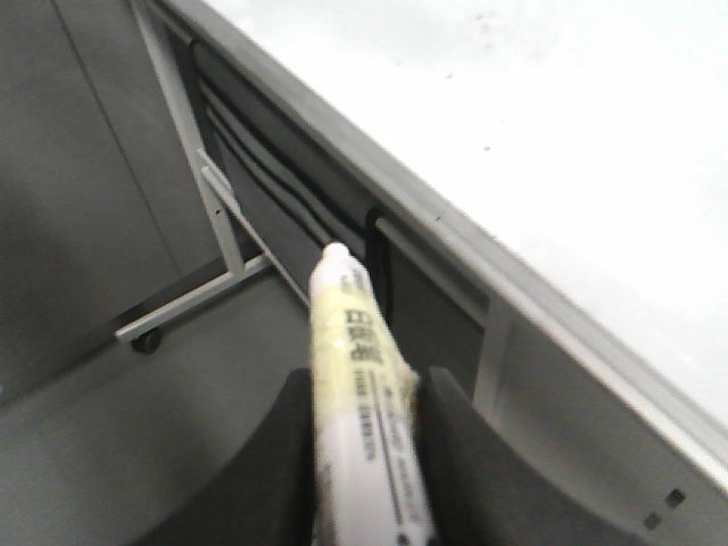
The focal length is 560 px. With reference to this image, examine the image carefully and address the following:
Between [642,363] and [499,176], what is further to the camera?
[499,176]

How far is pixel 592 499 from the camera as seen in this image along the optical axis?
41.0 centimetres

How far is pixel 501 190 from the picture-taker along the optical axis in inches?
11.46

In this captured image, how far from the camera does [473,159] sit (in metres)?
0.304

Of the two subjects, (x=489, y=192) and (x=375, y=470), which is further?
(x=489, y=192)

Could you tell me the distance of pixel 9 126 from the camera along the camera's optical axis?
84.2 cm

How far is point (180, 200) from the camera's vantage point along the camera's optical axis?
1122 millimetres

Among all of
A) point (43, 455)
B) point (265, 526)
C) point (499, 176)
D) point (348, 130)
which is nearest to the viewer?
point (265, 526)

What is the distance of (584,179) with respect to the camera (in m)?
0.266

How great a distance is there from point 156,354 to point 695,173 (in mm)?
1292

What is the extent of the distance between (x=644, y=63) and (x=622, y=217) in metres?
0.072

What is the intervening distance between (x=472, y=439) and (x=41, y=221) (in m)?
1.077

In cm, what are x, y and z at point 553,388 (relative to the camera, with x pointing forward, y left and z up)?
(37.9, -12.5, -8.6)

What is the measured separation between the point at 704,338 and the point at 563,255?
67mm

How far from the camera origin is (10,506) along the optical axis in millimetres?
1118

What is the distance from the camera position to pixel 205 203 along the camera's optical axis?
1143 mm

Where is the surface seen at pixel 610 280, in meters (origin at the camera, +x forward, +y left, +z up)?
(0.250, -0.108, -0.009)

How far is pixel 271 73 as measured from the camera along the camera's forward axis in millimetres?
414

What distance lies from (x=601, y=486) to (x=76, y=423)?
1.175m

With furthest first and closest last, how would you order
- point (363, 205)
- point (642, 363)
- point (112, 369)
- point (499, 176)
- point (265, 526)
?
point (112, 369), point (363, 205), point (499, 176), point (642, 363), point (265, 526)

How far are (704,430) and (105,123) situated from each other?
3.144 feet

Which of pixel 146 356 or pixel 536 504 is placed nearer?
pixel 536 504

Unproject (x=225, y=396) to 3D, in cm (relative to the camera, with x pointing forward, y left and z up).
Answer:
(124.4, 31.9, -30.2)
